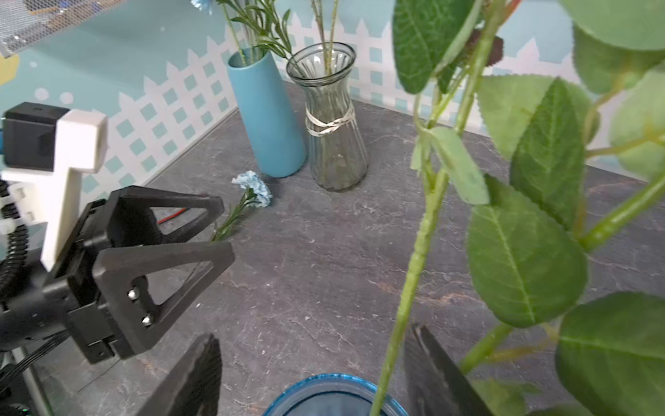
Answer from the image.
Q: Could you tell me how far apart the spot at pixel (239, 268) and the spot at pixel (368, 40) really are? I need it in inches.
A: 19.5
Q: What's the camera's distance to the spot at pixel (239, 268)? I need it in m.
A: 0.514
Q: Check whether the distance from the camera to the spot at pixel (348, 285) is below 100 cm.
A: yes
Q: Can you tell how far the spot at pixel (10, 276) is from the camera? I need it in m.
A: 0.193
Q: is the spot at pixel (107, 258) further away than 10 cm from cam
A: yes
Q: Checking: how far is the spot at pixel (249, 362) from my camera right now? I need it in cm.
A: 42.9
